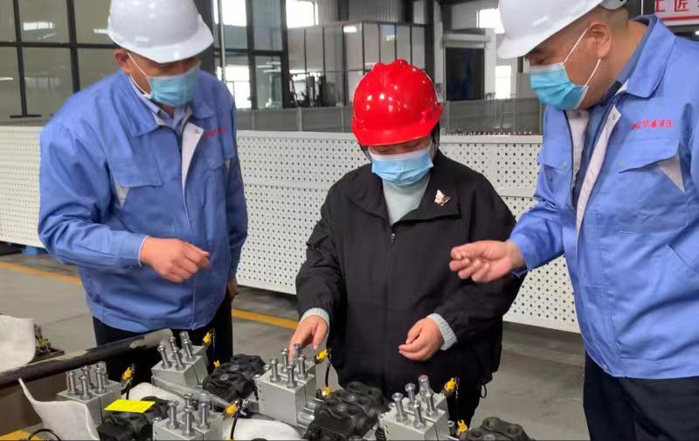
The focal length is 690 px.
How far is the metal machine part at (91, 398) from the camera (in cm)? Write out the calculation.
Edge pixels: (66, 372), (112, 401)
Actual size ≈ 11.8 cm
Size in the image = √((112 - 66)² + (401 - 372)²) = 54 px
Distance = focal length · actual size / size in the image = 690 · 11.8 / 54 = 150.8 cm
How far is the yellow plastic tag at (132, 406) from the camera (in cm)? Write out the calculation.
Edge pixels: (108, 404), (151, 407)
Actual size ≈ 9.1 cm
Size in the image = √((151 - 108)² + (407 - 404)²) = 43 px
Distance = focal length · actual size / size in the image = 690 · 9.1 / 43 = 146.0 cm
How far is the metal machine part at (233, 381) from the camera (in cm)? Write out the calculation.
Edge pixels: (202, 388), (264, 362)
Actual size ≈ 15.0 cm
Size in the image = √((264 - 202)² + (388 - 362)²) = 67 px
Distance = focal length · actual size / size in the image = 690 · 15.0 / 67 = 154.5 cm
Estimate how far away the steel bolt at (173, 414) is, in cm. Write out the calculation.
Edge pixels: (172, 401), (174, 428)
Actual size ≈ 5.1 cm
Size in the image = √((174 - 172)² + (428 - 401)²) = 27 px
Distance = focal length · actual size / size in the image = 690 · 5.1 / 27 = 130.3 cm
